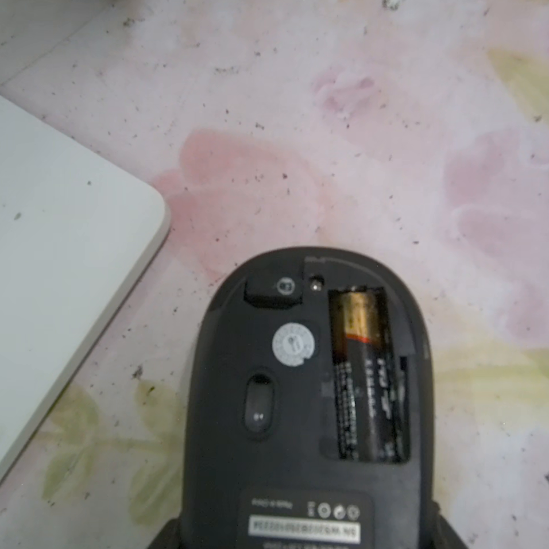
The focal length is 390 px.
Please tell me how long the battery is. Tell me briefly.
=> It's 39 mm long.
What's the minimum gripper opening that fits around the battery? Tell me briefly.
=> It measures about 14 mm.
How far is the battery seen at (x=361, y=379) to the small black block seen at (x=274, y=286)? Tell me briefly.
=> Somewhere around 31 mm.
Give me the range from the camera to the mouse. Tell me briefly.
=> Roughly 84 mm from the viewpoint.
